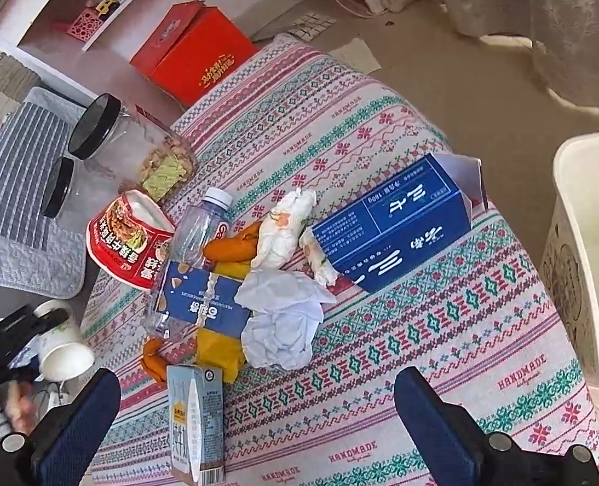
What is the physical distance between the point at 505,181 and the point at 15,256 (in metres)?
0.95

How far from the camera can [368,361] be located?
0.834ft

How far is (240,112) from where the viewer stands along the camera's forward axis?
45.5 centimetres

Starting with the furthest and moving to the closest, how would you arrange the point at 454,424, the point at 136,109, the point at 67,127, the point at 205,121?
the point at 67,127 > the point at 205,121 > the point at 136,109 > the point at 454,424

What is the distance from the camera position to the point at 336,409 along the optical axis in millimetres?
249

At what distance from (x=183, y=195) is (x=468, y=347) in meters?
0.39

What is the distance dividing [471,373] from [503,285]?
0.07 metres

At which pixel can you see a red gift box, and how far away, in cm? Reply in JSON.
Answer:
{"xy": [194, 54], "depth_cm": 74.6}

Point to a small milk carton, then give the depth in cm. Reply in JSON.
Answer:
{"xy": [196, 425], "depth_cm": 25.5}

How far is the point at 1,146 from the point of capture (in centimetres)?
58.2

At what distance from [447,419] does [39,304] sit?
772 mm

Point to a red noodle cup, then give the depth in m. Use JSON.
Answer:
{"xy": [128, 244], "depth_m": 0.374}

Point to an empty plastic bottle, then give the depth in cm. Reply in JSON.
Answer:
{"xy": [186, 260], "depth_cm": 34.9}

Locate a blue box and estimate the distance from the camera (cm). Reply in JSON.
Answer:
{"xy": [396, 228], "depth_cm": 22.4}

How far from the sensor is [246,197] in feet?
1.28

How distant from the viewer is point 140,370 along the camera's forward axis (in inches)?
14.89

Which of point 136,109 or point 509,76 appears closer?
point 136,109

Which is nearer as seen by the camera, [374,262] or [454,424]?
[454,424]

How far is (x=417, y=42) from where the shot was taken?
0.69 meters

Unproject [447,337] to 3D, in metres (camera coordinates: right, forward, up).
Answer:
(0.113, 0.230, -0.068)

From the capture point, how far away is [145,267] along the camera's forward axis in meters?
0.39

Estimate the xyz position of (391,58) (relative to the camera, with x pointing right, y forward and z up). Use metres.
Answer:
(0.234, 0.717, 0.453)
